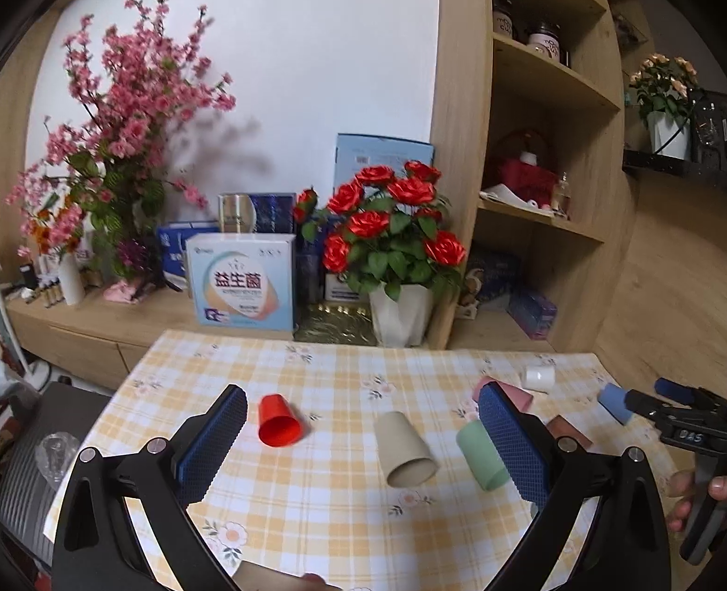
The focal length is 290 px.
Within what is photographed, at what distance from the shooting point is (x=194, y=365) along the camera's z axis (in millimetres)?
511

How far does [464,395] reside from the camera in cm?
52.2

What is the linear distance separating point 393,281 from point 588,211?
61.3cm

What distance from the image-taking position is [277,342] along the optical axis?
0.628 m

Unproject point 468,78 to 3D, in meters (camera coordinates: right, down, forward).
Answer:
(0.230, -0.474, 0.463)

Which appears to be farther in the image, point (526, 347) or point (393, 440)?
point (526, 347)

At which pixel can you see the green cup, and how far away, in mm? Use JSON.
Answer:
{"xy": [482, 455], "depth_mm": 335}

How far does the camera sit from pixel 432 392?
52.7 centimetres

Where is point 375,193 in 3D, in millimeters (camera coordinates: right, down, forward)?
(22, -195, 524)

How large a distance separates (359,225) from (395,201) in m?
0.075

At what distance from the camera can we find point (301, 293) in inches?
32.68

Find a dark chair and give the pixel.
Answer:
[32, 459]

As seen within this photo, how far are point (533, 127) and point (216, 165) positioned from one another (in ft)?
3.500

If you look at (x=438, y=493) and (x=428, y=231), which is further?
(x=428, y=231)

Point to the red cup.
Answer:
[278, 421]

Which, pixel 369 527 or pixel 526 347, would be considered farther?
pixel 526 347

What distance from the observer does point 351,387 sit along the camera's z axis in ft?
1.714

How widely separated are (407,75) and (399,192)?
0.578 meters

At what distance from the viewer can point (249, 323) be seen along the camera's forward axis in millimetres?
702

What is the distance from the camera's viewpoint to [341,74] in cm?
69.1

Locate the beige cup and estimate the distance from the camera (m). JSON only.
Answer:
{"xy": [405, 450], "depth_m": 0.327}
